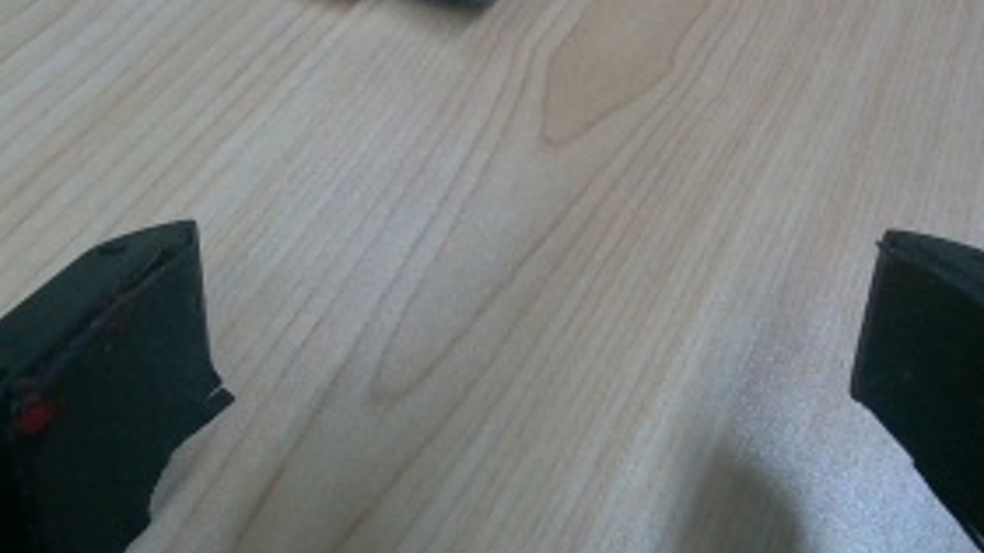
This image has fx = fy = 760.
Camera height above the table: 11 centimeters
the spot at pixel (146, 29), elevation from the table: 0 centimeters
